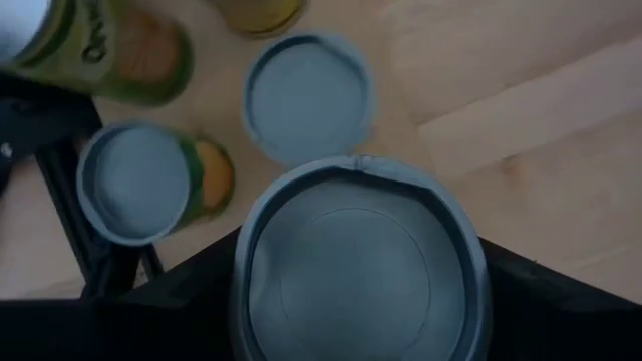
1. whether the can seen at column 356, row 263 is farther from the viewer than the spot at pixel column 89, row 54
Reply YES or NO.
NO.
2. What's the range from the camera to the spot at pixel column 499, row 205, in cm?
24.2
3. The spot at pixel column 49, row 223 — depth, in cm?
27.2
